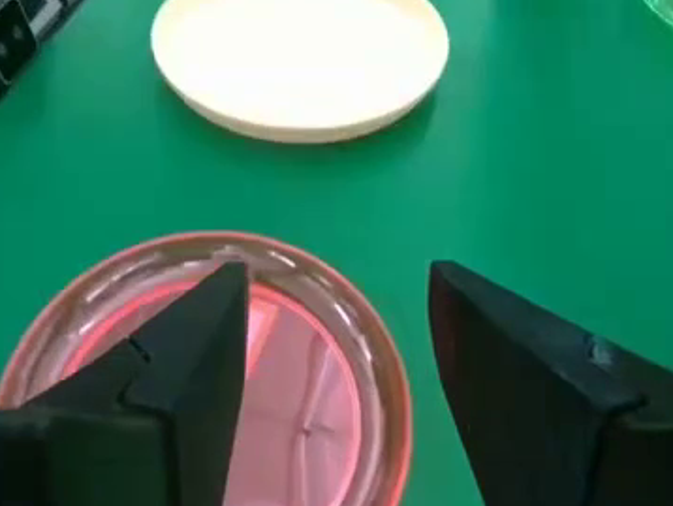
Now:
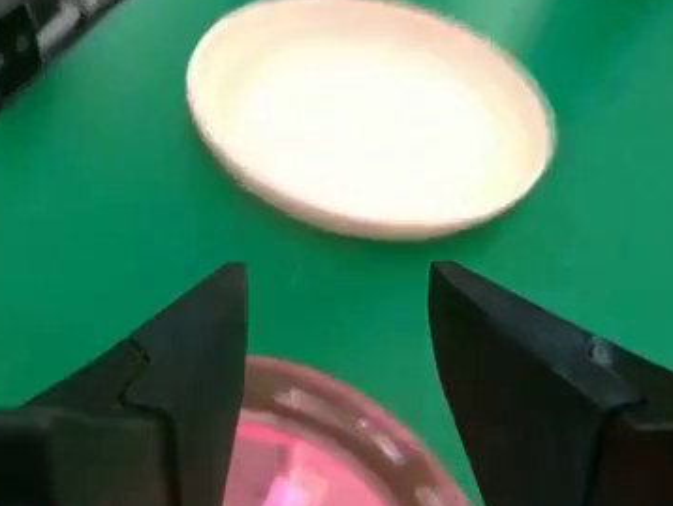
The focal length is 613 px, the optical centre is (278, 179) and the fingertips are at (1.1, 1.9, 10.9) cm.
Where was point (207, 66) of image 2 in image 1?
[166, 32]
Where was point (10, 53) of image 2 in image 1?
[9, 41]
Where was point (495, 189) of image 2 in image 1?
[412, 86]
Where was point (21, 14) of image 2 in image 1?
[14, 7]
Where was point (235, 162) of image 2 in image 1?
[199, 103]
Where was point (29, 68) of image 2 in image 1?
[26, 52]
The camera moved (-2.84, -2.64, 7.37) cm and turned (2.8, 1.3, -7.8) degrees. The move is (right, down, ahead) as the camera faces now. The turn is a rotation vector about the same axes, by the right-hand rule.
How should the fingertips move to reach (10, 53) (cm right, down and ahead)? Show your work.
In image 1: (9, 41)
Lens distortion: small
Corrected for the turn = (9, 41) rotated by (-2.8, -1.3, 7.8) degrees = (15, 35)
Parallax in y = 35 − 53 = -18 px
Pixels from centre = 35 − 179 = -144 px
Depth = (focal length × move down − pixels from centre × move ahead) ÷ parallax = (613 × (-2.64) − (-144) × 7.37) ÷ (-18) = (-1618.32 − (-1061.28)) ÷ (-18) = -557.04 ÷ (-18) = 30.9 cm
Right of the camera = (x − centre x) × depth ÷ focal length = (10 − 278) × 30.9 ÷ 613 = -13.5 cm
Down from the camera = (y − centre y) × depth ÷ focal length = (53 − 179) × 30.9 ÷ 613 = -6.4 cm
Offset = (right, down, depth) − fingertips = (-13.5, -6.4, 30.9) − (1.1, 1.9, 10.9) = (-14.6, -8.3, 20.0) cm
Between the fingers? no
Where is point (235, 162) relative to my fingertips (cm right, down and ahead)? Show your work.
In image 1: (199, 103)
Lens distortion: small
Corrected for the turn = (199, 103) rotated by (-2.8, -1.3, 7.8) degrees = (194, 122)
Parallax in x = 194 − 235 = -41 px
Pixels from centre = 194 − 278 = -84 px
Depth = (focal length × move right − pixels from centre × move ahead) ÷ parallax = (613 × (-2.84) − (-84) × 7.37) ÷ (-41) = (-1740.92 − (-619.08)) ÷ (-41) = -1121.84 ÷ (-41) = 27.4 cm
Right of the camera = (x − centre x) × depth ÷ focal length = (235 − 278) × 27.4 ÷ 613 = -1.9 cm
Down from the camera = (y − centre y) × depth ÷ focal length = (162 − 179) × 27.4 ÷ 613 = -0.8 cm
Offset = (right, down, depth) − fingertips = (-1.9, -0.8, 27.4) − (1.1, 1.9, 10.9) = (-3.0, -2.7, 16.5) cm
Between the fingers? no
